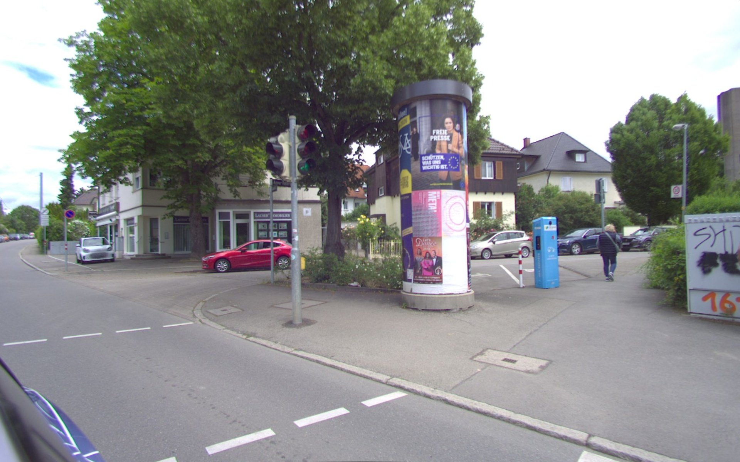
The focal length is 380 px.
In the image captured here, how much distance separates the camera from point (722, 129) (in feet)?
93.9

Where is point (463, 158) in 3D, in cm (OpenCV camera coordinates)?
(188, -130, 727)

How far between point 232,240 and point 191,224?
5.35m

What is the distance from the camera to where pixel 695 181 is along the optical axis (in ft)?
91.5

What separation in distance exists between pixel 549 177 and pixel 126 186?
34.9 meters

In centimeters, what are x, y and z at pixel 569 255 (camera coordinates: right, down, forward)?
(1184, 143, 2220)

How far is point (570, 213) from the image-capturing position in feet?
87.2

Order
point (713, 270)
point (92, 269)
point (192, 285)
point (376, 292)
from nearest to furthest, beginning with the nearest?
point (713, 270), point (376, 292), point (192, 285), point (92, 269)

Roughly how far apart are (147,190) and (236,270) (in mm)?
11540

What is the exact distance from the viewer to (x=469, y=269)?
288 inches

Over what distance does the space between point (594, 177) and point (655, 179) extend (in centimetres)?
1026

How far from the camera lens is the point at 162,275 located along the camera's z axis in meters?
18.9

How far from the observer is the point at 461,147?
7156 millimetres

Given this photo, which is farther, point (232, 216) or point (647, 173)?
point (647, 173)

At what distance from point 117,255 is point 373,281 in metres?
24.9

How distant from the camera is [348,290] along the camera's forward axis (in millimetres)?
9815

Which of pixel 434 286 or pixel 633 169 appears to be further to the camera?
pixel 633 169

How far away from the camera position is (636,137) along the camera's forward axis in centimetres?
2945

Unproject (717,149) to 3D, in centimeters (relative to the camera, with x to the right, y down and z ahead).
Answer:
(2572, -571, 2798)

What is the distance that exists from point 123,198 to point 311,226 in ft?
47.0

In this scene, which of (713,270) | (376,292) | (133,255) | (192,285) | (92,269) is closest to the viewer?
(713,270)

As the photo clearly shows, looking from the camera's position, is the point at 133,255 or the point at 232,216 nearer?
the point at 232,216

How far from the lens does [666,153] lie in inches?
1117
